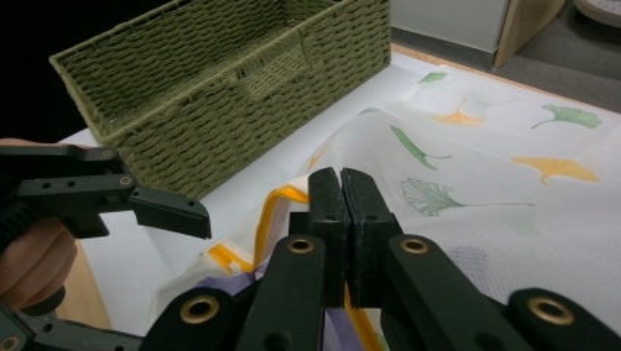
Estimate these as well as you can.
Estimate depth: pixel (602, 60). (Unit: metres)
About 1.232 m from the camera.
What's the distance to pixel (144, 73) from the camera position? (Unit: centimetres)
It's roughly 48.9 cm from the lens.
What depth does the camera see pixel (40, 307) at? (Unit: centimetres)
It's 18.7 cm away.
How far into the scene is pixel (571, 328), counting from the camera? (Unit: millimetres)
51 mm.
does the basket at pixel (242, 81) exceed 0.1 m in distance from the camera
Yes
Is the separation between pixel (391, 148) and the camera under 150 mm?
No
